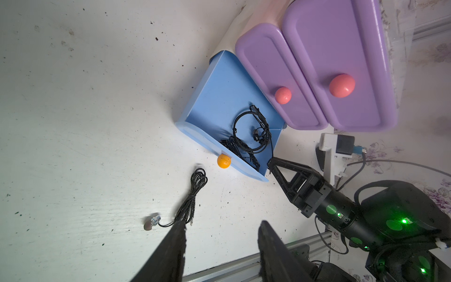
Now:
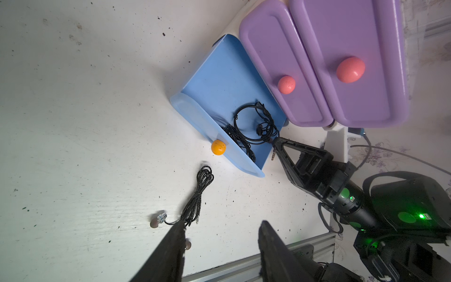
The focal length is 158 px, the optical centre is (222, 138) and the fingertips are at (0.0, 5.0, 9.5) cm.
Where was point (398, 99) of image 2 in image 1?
[387, 109]
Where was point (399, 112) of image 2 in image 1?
[388, 120]
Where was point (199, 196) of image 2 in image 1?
[192, 198]
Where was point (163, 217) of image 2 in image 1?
[156, 219]
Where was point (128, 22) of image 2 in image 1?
[121, 27]
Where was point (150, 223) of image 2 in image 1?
[144, 226]
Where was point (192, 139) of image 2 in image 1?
[186, 143]
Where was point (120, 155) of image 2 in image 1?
[113, 159]
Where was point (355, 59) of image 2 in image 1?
[345, 76]
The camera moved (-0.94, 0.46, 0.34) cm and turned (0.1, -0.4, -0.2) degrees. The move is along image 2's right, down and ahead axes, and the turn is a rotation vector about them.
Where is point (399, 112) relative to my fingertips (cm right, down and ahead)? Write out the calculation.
Match in image 1: (388, 120)
Lens distortion: small
Corrected for the turn = (388, 120) rotated by (-0.1, 0.4, 0.2) degrees = (390, 121)
Shift in x = 390 − 399 = -9 px, too small to triangulate
Estimated depth ≈ 17.3 cm
Right of the camera ≈ 19.4 cm
Down from the camera ≈ -2.6 cm
From the fingertips = (right, down, depth) − fingertips = (19.4, -2.6, 17.3) − (0.0, 5.0, 9.5) = (19.4, -7.6, 7.8) cm
Between the fingers? no
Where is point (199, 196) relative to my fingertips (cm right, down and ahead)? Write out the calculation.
Match in image 1: (192, 198)
Lens distortion: small
Corrected for the turn = (192, 198) rotated by (-0.1, 0.4, 0.2) degrees = (193, 198)
Shift in x = 193 − 199 = -6 px, too small to triangulate
Estimated depth ≈ 26.5 cm
Right of the camera ≈ -4.0 cm
Down from the camera ≈ 9.0 cm
From the fingertips = (right, down, depth) − fingertips = (-4.0, 9.0, 26.5) − (0.0, 5.0, 9.5) = (-4.0, 4.0, 17.0) cm
Between the fingers? no
